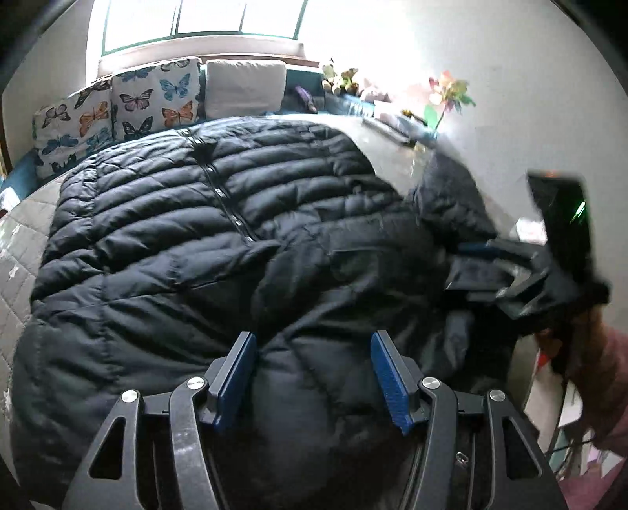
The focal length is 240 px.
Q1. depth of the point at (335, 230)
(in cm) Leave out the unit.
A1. 20.7

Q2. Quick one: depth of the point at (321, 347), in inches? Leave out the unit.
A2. 5.5

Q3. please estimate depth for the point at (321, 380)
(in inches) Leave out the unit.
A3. 5.0

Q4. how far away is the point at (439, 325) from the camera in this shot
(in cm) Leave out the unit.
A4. 16.6

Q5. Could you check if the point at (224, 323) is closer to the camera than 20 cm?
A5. Yes

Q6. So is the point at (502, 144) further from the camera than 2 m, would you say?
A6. No

